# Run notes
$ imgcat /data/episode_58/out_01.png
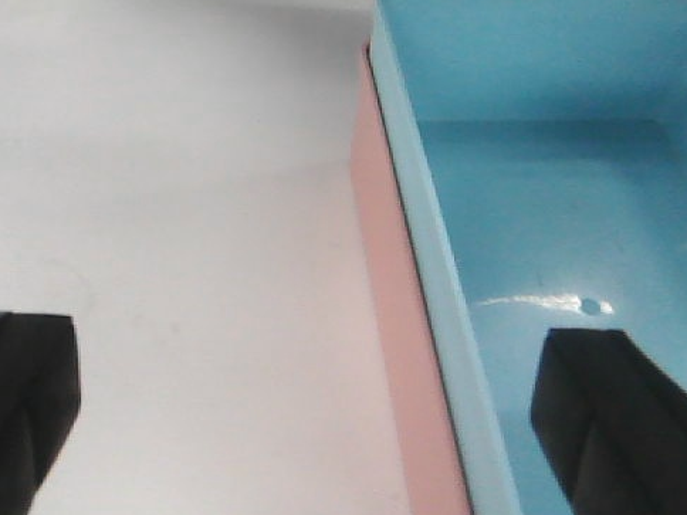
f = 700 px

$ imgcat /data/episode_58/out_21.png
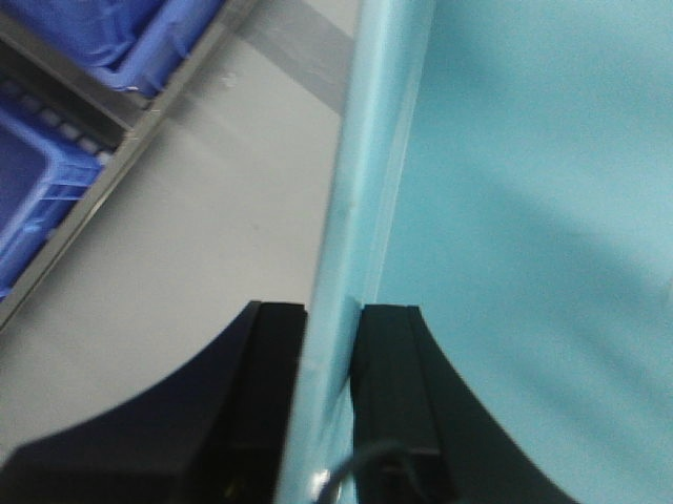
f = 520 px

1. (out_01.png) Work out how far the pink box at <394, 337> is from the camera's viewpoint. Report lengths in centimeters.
34.2
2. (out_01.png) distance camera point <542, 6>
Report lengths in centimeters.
39.3
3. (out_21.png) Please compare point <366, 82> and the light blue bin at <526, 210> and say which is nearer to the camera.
point <366, 82>
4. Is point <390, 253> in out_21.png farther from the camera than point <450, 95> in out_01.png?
no
